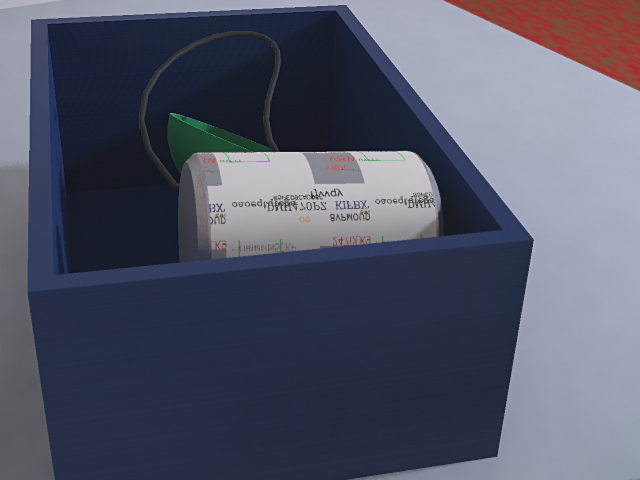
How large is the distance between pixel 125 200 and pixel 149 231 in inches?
1.74

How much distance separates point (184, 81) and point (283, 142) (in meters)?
0.082

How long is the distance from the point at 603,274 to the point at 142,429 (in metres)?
0.320

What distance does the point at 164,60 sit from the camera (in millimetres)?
636

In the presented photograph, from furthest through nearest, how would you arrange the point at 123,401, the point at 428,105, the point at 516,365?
1. the point at 428,105
2. the point at 516,365
3. the point at 123,401

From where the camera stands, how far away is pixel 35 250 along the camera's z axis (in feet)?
1.275

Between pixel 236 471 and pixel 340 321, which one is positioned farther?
pixel 236 471

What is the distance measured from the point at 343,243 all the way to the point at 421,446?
10.3 centimetres

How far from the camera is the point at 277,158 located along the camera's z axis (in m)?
0.442

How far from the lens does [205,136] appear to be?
524mm

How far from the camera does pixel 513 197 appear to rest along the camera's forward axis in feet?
2.258

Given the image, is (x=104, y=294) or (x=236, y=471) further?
(x=236, y=471)

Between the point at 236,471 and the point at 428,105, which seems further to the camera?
the point at 428,105

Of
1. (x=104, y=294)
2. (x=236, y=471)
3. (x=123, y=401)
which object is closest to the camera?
(x=104, y=294)

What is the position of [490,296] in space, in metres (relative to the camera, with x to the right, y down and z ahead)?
(0.071, 0.024, 0.418)

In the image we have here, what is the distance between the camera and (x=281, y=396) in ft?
1.376

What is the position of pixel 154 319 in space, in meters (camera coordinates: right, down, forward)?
(-0.064, 0.031, 0.384)

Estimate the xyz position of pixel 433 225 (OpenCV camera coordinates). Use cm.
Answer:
(5.0, -0.6, 43.9)

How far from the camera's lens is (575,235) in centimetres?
64.7

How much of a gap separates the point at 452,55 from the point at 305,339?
566 millimetres

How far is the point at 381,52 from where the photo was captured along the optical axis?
58.3 centimetres

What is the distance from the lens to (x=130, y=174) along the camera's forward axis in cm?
67.1

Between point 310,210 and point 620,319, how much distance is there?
0.765ft
